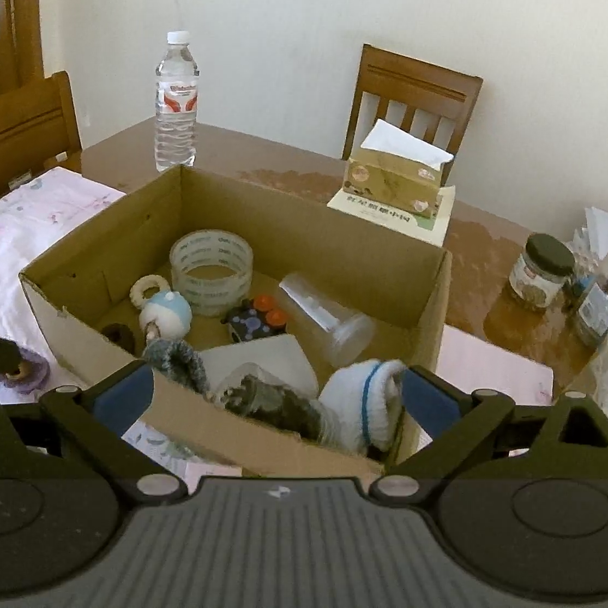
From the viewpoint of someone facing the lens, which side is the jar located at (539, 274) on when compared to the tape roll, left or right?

left

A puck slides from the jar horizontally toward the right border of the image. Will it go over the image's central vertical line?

no

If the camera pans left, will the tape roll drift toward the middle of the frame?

yes

